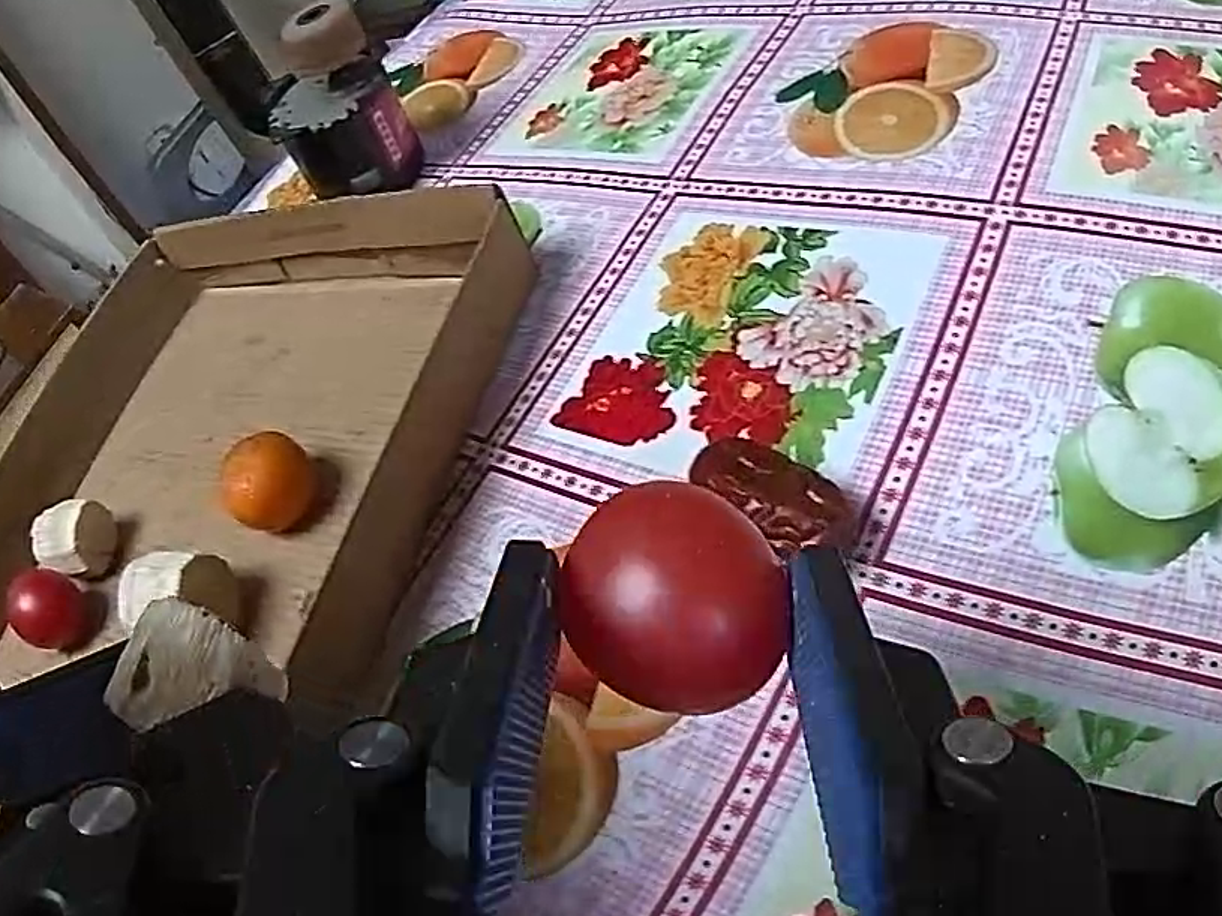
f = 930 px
After swapping the positions of the orange at column 270, row 480 and the red tomato at column 670, row 588 in an editor, which side of the red tomato at column 670, row 588 is the orange at column 270, row 480 on, right or left? Answer: Right.
Is the list [the orange at column 270, row 480, the red tomato at column 670, row 588] already sorted by image x from smallest to largest, with x growing rightward? Answer: Yes.
For a time-of-flight sensor at the lens, would the orange at column 270, row 480 or the red tomato at column 670, row 588 return its echo later? Answer the orange at column 270, row 480 or the red tomato at column 670, row 588. Answer: The orange.
If the camera's view of one object were obstructed by the other after lining them up, which would be getting obstructed, the red tomato at column 670, row 588 or the orange at column 270, row 480? Answer: The orange.
